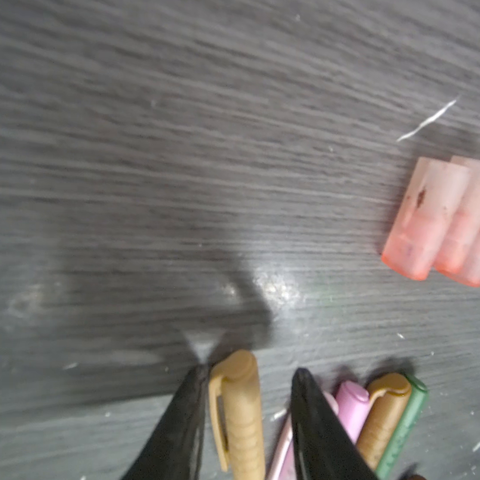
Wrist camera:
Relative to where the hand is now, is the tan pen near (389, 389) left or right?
right
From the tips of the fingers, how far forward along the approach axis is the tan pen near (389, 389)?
about 0.8 in
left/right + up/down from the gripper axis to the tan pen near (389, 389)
2.5 in to the right / 1.2 in down
